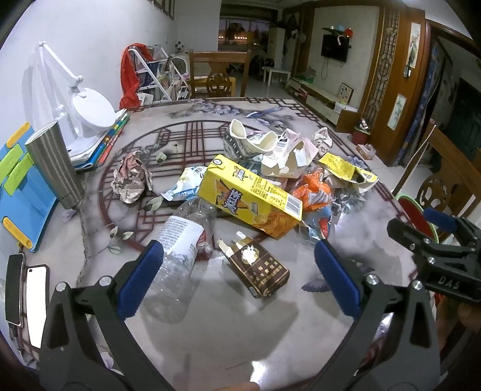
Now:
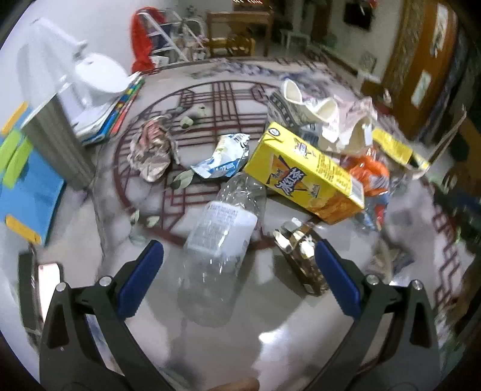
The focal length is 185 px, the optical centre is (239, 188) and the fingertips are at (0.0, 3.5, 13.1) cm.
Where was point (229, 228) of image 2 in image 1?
[179, 234]
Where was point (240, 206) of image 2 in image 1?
[191, 219]
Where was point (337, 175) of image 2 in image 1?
[271, 193]
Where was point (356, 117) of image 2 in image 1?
[294, 144]
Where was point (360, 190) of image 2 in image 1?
[299, 205]
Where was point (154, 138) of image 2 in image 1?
[132, 168]
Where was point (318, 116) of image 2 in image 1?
[258, 147]
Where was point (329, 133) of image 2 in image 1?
[269, 161]
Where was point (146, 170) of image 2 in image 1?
[125, 195]
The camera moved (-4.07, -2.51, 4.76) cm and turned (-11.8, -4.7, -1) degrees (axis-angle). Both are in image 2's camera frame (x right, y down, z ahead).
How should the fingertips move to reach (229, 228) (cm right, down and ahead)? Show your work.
Match in image 1: (179, 234)
Lens distortion: small
Without the rotation = (179, 234) rotated by (11.8, 4.7, 1) degrees = (196, 194)
Parallax in y = 194 − 228 = -34 px
Pixels from centre = 194 − 188 = 6 px
Depth = (focal length × move down − pixels from centre × move ahead) ÷ parallax = (185 × (-2.51) − 6 × 4.76) ÷ (-34) = (-464.35 − 28.56) ÷ (-34) = -492.91 ÷ (-34) = 14.5 cm
Right of the camera = (x − centre x) × depth ÷ focal length = (229 − 239) × 14.5 ÷ 185 = -0.8 cm
Down from the camera = (y − centre y) × depth ÷ focal length = (228 − 188) × 14.5 ÷ 185 = 3.1 cm
From the fingertips = (right, down, depth) − fingertips = (-0.8, 3.1, 14.5) − (0.0, 3.5, 13.1) = (-0.8, -0.4, 1.4) cm
Between the fingers? no
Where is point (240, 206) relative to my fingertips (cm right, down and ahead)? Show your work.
Match in image 1: (191, 219)
Lens distortion: small
Without the rotation = (191, 219) rotated by (11.8, 4.7, 1) degrees = (207, 180)
Parallax in x = 207 − 240 = -33 px
Pixels from centre = 207 − 239 = -32 px
Depth = (focal length × move right − pixels from centre × move ahead) ÷ parallax = (185 × (-4.07) − (-32) × 4.76) ÷ (-33) = (-752.95 − (-152.32)) ÷ (-33) = -600.63 ÷ (-33) = 18.2 cm
Right of the camera = (x − centre x) × depth ÷ focal length = (240 − 239) × 18.2 ÷ 185 = 0.1 cm
Down from the camera = (y − centre y) × depth ÷ focal length = (206 − 188) × 18.2 ÷ 185 = 1.8 cm
From the fingertips = (right, down, depth) − fingertips = (0.1, 1.8, 18.2) − (0.0, 3.5, 13.1) = (0.1, -1.7, 5.1) cm
Between the fingers? no
